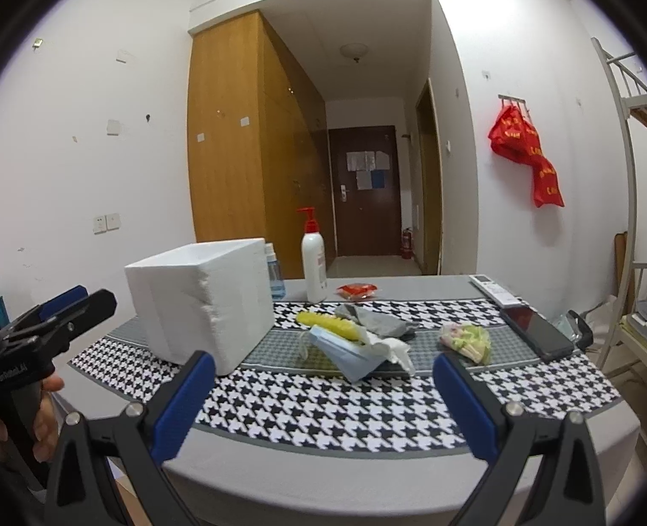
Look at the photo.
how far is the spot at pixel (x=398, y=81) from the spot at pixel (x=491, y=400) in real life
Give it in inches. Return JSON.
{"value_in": 152.4}

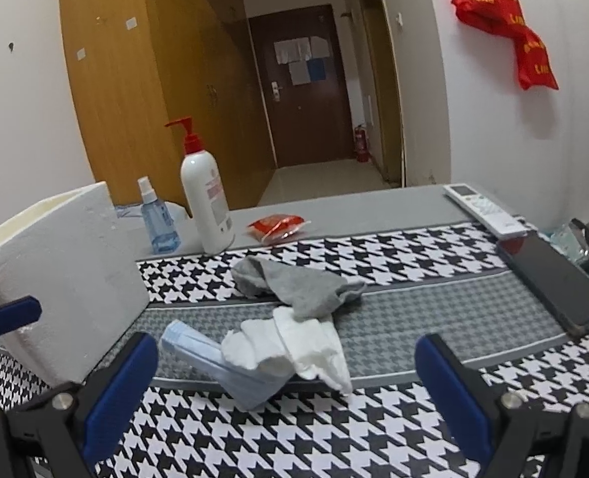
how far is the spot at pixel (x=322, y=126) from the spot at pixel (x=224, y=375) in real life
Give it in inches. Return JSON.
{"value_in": 151.5}

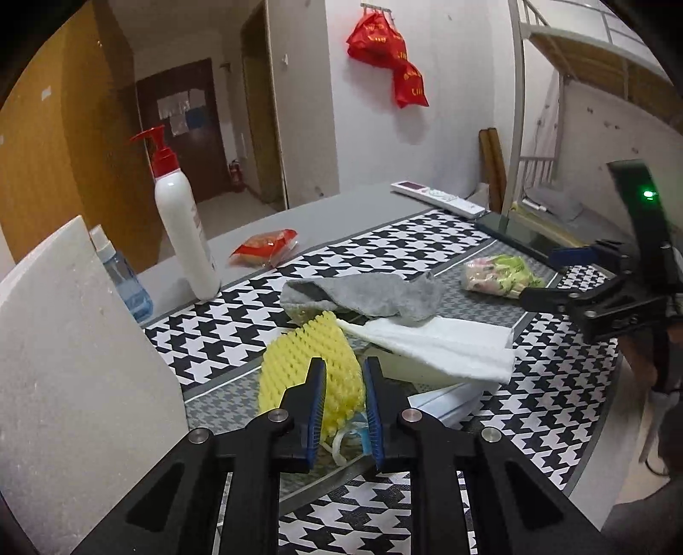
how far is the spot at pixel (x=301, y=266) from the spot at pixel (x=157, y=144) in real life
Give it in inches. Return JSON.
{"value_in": 8.7}

